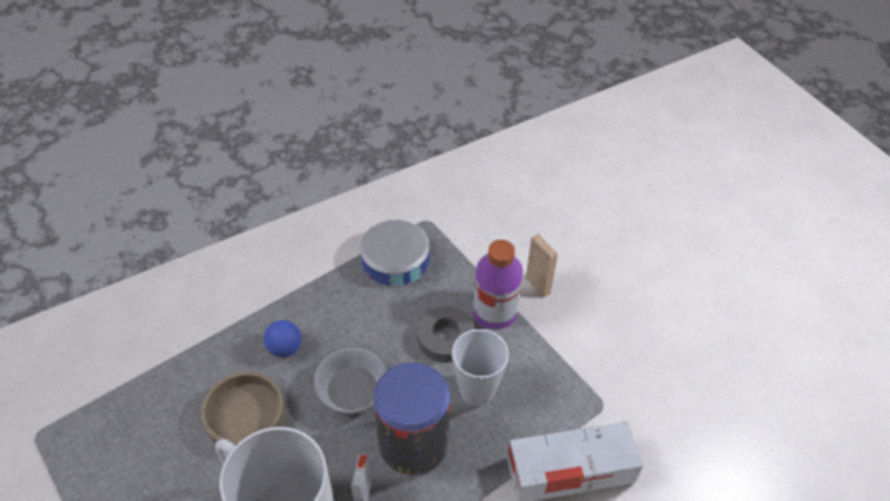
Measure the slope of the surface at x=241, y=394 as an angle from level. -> 1°
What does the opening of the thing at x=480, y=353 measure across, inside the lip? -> 5.6 centimeters
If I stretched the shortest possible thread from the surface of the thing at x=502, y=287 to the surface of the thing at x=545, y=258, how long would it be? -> 3.4 centimeters
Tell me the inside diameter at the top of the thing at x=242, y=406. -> 7.8 centimeters
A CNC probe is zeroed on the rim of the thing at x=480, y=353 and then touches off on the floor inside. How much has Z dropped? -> 7.7 centimeters
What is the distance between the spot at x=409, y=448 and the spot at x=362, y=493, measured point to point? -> 6.2 centimeters
